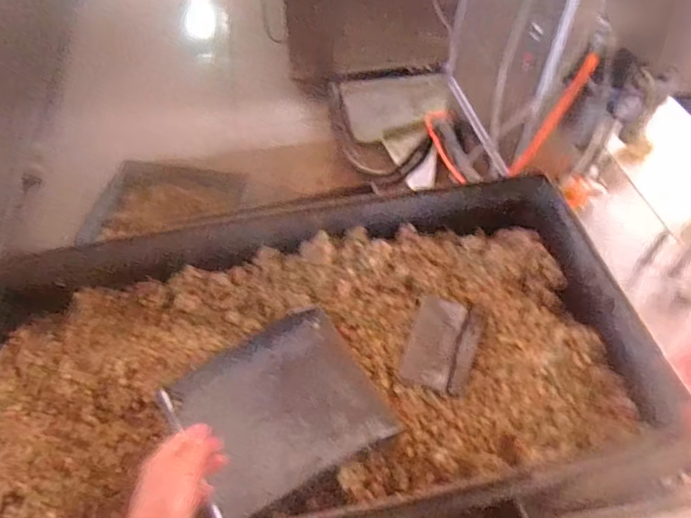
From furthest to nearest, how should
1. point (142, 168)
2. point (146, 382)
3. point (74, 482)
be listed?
point (142, 168) → point (146, 382) → point (74, 482)

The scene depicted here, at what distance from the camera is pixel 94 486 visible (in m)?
0.706

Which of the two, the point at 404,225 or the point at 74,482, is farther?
the point at 404,225

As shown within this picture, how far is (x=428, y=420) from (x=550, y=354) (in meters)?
0.199

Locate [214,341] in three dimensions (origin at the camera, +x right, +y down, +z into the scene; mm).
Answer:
(-205, 130, 838)

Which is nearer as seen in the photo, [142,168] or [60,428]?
[60,428]

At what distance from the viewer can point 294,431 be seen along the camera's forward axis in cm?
73.4

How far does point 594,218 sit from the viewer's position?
1.115 meters

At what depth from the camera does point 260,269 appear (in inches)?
34.39

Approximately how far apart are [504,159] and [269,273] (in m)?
0.559

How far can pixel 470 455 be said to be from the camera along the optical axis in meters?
0.716

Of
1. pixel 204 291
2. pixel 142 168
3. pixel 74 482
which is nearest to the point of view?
pixel 74 482

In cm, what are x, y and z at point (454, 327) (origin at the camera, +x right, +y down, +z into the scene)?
(16.7, 10.6, 82.5)

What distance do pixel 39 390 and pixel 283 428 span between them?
1.181 ft

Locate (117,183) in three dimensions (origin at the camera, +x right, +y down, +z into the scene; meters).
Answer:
(-0.781, -0.258, 1.825)

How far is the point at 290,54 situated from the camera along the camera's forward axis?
2.729 meters

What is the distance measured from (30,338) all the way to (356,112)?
217.8 cm

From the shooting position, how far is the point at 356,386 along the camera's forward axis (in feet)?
2.529

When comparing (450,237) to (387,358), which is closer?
(387,358)

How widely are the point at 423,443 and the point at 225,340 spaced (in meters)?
0.337

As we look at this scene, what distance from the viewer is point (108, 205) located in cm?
178.8

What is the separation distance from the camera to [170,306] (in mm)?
854

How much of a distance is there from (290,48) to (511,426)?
2413 mm
